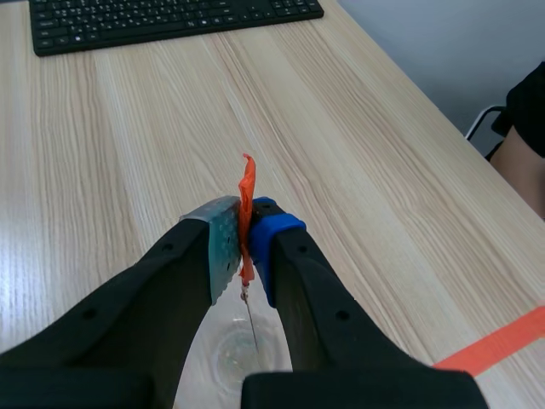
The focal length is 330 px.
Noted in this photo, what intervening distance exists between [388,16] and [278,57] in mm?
307

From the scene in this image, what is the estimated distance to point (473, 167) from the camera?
0.398 m

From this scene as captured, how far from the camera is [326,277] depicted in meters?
0.078

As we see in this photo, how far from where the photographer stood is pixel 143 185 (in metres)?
0.347

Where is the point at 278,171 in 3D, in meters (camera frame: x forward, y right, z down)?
(0.371, 0.001, -0.035)

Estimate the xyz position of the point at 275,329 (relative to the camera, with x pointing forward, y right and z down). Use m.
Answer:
(0.282, -0.002, 0.107)

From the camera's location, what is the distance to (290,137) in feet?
1.309

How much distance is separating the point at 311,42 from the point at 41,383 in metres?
0.539

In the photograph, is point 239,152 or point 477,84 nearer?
point 239,152

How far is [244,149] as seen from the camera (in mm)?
383

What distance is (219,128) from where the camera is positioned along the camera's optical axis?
39.8 centimetres

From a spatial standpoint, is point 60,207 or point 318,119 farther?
point 318,119

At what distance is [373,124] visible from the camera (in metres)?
0.422

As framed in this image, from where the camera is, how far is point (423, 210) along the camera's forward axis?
359 mm

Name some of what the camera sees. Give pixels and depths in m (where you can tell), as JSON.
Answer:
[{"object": "keyboard", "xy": [171, 17], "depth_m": 0.484}, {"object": "orange tag", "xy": [245, 192], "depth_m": 0.122}, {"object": "beaker", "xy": [234, 353]}]

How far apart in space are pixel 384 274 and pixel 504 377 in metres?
0.125

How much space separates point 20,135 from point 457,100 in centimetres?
79.1
